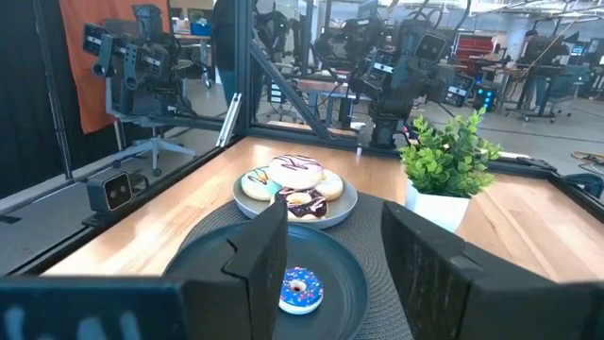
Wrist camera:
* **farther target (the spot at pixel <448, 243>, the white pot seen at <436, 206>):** the white pot seen at <436, 206>
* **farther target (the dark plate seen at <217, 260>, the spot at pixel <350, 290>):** the spot at pixel <350, 290>
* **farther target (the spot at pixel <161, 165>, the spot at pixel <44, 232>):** the spot at pixel <161, 165>
